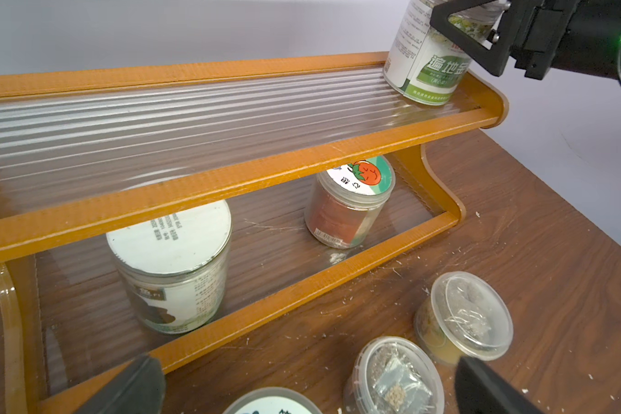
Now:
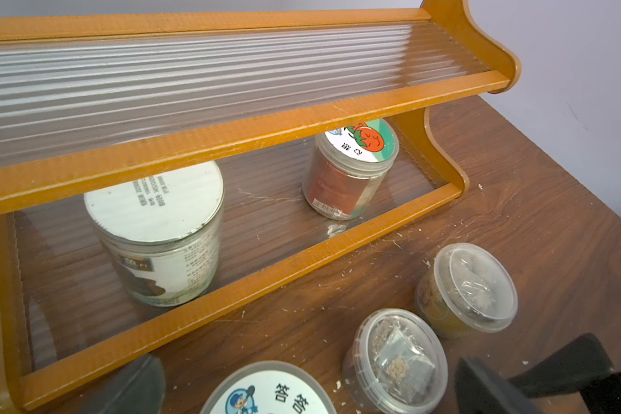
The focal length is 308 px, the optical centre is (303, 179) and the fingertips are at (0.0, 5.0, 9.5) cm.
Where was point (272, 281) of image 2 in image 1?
[276, 308]
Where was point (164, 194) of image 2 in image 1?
[177, 228]
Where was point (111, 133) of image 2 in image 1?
[133, 176]
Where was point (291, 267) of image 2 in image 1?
[294, 295]
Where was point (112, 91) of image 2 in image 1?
[134, 136]
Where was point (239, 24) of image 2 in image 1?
[247, 72]
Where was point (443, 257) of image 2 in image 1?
[439, 285]
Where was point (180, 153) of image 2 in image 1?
[194, 194]
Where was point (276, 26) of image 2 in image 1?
[280, 72]
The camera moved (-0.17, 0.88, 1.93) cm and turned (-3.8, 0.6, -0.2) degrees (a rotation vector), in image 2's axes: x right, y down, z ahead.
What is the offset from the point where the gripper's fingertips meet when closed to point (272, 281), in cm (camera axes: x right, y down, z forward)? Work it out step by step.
Match in image 1: (276, 308)
Lens distortion: small
Without the rotation = (276, 308) rotated by (3.8, -0.6, 0.2) degrees = (273, 285)
Disparity in y = 285 - 281 = 4 px, too small to triangulate
Depth ≈ 28.1 cm
Right of the camera ≈ -2.8 cm
Down from the camera ≈ 8.6 cm
From the fingertips = (right, down, depth) - fingertips = (-2.8, 8.6, 28.1) - (0.0, 5.0, 9.5) = (-2.8, 3.6, 18.6) cm
Between the fingers? no
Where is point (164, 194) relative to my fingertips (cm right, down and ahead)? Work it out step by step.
Match in image 1: (177, 228)
Lens distortion: small, but non-square pixels can throw off triangulation
Depth ≈ 19.7 cm
Right of the camera ≈ -8.9 cm
Down from the camera ≈ 0.8 cm
From the fingertips = (right, down, depth) - fingertips = (-8.9, 0.8, 19.7) - (0.0, 5.0, 9.5) = (-8.9, -4.2, 10.2) cm
Between the fingers? no
